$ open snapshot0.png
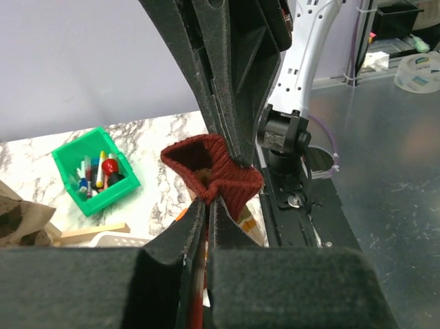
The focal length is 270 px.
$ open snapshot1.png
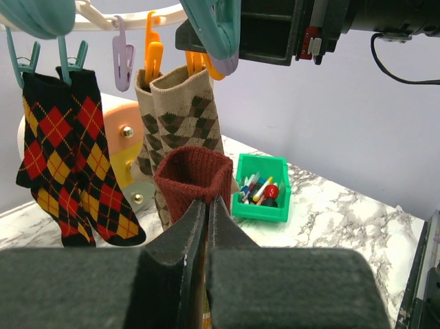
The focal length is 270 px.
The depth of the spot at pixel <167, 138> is 284 millimetres.
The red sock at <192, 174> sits 179 millimetres from the camera.
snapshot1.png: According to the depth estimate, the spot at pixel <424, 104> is 596 millimetres from the camera.
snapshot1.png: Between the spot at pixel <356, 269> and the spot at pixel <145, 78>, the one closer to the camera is the spot at pixel <356, 269>.
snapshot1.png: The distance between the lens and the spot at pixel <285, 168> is 654 millimetres.
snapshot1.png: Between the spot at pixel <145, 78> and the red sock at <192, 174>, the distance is 173 millimetres.
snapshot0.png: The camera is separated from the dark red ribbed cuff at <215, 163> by 146 millimetres.
